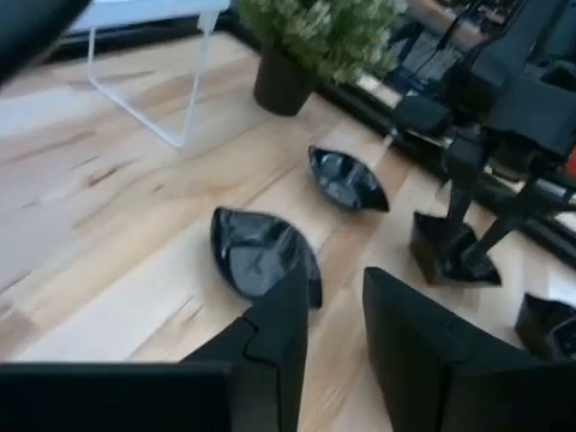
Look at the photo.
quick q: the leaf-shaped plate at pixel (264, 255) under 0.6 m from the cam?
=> yes
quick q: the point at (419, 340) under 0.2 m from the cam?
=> yes
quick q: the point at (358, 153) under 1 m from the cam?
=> yes
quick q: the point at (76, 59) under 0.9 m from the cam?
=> yes
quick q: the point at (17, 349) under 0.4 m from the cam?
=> yes
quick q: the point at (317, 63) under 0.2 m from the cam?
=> no
